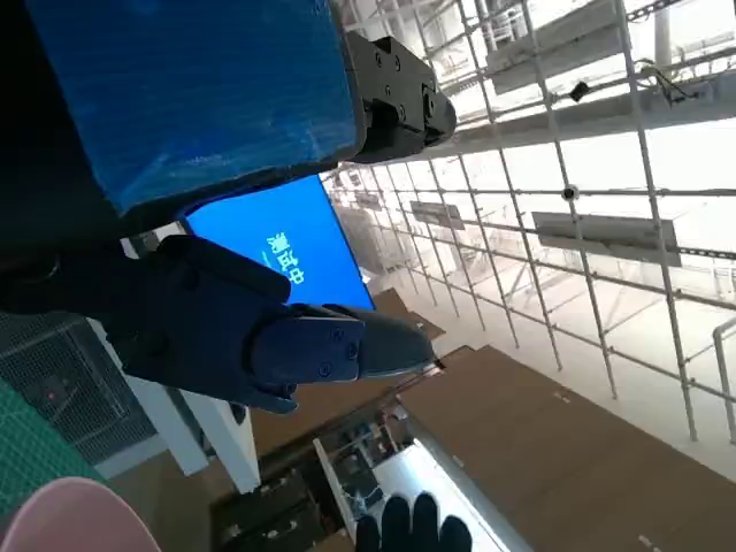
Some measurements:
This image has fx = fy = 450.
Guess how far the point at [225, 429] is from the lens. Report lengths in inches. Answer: 41.4 inches.
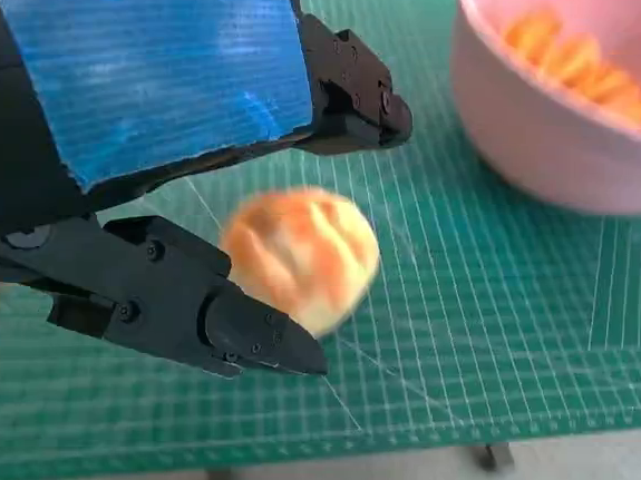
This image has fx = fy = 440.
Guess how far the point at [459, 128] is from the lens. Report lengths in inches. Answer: 12.3 inches.
